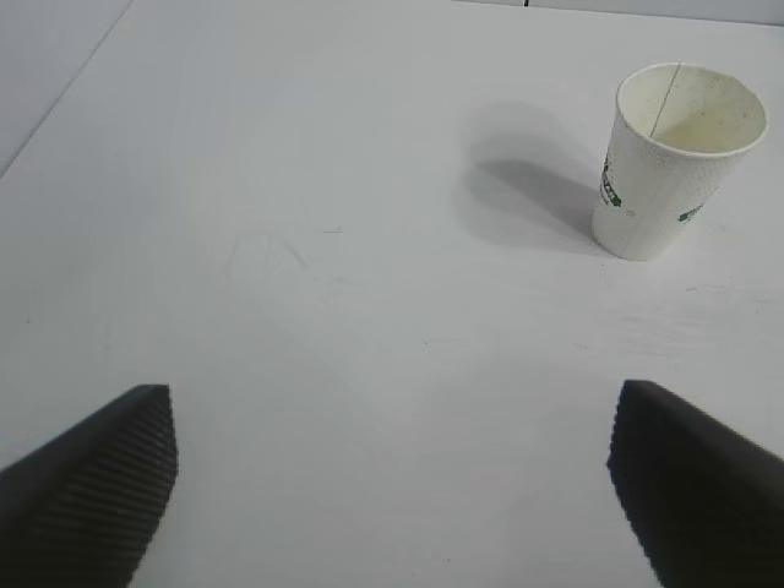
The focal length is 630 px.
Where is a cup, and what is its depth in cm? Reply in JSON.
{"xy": [690, 121], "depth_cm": 43.5}
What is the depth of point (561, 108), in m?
0.564
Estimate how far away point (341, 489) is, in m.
0.363
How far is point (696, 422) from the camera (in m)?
0.101
